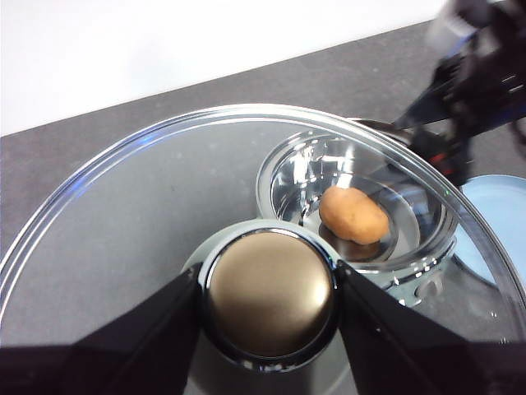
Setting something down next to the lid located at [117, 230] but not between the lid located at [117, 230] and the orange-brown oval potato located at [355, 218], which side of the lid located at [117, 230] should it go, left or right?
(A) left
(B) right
(A)
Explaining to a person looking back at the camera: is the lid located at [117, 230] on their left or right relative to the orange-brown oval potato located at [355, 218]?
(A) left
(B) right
(B)
